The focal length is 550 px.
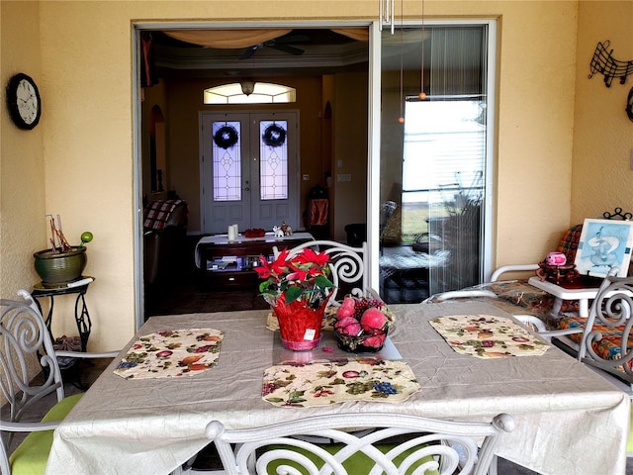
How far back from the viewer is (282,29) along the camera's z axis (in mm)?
3857

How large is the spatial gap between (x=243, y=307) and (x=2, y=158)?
8.68ft

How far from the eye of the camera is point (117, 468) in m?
1.39

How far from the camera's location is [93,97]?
11.9 feet

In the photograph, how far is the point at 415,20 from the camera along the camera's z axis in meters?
3.75

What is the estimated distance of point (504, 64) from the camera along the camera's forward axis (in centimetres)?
378

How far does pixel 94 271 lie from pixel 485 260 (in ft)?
8.99

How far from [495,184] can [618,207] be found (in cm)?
81

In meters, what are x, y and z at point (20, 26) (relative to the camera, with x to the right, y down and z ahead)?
(-1.77, -1.26, 3.28)

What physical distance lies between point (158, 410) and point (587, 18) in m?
3.66

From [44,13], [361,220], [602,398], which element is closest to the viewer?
[602,398]

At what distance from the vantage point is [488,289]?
3.62m

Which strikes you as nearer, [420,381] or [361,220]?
[420,381]

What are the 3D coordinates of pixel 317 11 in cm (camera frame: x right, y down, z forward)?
(1, -150, 365)

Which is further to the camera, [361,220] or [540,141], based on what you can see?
[361,220]

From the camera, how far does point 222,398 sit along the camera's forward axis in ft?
4.80

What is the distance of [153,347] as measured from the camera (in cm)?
190

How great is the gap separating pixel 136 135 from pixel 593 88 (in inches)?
120

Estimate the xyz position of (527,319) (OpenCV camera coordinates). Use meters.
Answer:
(1.09, 0.42, 2.84)

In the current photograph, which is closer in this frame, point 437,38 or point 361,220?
point 437,38

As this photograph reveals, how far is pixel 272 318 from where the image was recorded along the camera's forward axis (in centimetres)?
214

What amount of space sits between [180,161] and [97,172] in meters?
6.59

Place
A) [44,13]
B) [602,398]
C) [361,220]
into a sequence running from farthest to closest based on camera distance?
1. [361,220]
2. [44,13]
3. [602,398]
